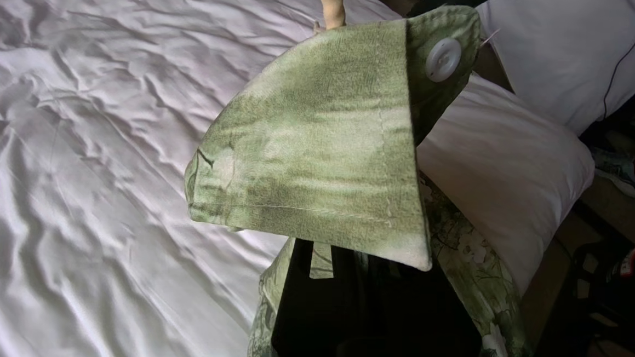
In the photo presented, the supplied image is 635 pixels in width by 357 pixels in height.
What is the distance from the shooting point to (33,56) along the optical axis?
53.9 centimetres

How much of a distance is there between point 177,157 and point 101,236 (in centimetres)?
13.8

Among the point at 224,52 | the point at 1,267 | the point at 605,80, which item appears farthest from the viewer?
the point at 605,80

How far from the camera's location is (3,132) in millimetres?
469

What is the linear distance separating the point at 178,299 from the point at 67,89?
372 millimetres

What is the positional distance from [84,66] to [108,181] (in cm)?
21.7

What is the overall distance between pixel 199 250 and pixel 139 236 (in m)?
0.076

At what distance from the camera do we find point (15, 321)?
35.6 centimetres

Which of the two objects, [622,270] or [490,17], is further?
[490,17]

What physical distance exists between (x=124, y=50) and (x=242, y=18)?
209mm

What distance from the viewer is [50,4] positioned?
0.605m

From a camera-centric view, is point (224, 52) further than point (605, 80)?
No

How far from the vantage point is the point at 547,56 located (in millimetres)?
1016

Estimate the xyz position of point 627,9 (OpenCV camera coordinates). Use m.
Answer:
(0.752, -0.412, 0.876)

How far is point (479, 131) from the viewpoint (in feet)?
1.936

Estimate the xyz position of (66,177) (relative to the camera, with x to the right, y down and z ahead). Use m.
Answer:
(-0.325, -0.001, 0.451)

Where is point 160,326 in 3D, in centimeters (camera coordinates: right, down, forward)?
(-16.7, 15.7, 36.8)

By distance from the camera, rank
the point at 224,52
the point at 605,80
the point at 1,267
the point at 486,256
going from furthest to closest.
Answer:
the point at 605,80
the point at 224,52
the point at 486,256
the point at 1,267

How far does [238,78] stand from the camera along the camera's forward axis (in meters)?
0.574

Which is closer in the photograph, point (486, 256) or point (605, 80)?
point (486, 256)

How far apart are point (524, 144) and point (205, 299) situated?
545 mm

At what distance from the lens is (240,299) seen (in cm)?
40.2

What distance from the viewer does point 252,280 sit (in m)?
0.416
